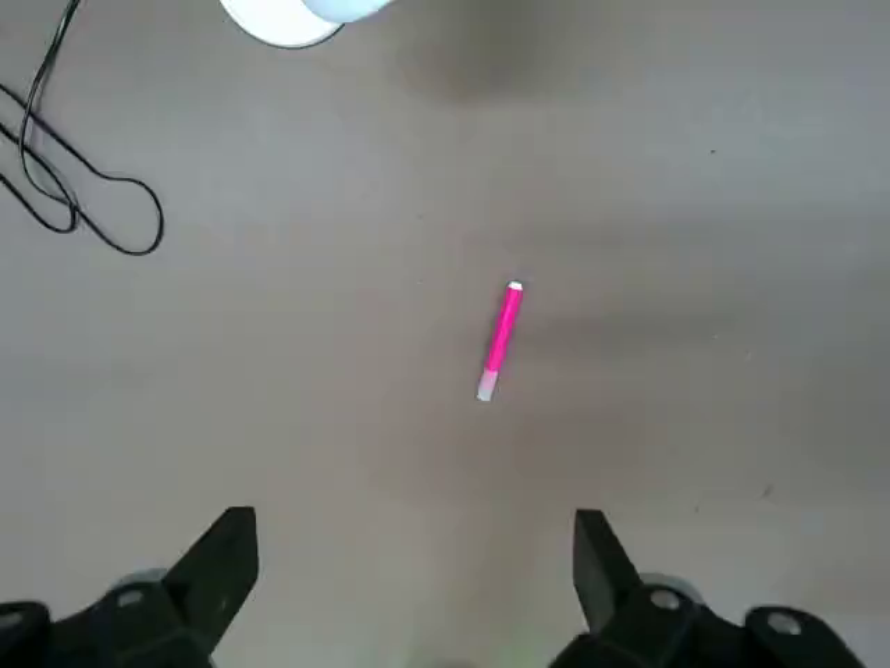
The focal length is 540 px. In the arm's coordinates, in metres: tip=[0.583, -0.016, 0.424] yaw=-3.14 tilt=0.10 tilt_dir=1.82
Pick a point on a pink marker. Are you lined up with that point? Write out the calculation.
Pink marker: at (515, 291)
Going straight down, the gripper lands at: (436, 299)
Offset right in the image ≈ 0.082 m
Offset up in the image ≈ 0.009 m
Image right, in the arm's axes = (cos(yaw), sin(yaw)) = (cos(-3.14), sin(-3.14)) = (-1.000, -0.002)
Image up, in the arm's axes = (-sin(yaw), cos(yaw)) = (0.002, -1.000)
Move = offset right × image right + offset up × image up = 0.082 × (-1.000, -0.002) + 0.009 × (0.002, -1.000) = (-0.082, -0.009) m
New position = tip + move = (0.583, -0.016) + (-0.082, -0.009) = (0.501, -0.025) m
Distance to move = √((-0.082)² + (-0.009)²) = 0.082 m
Lined up (within 0.02 m)? 0.082 ≥ 0.02, so no
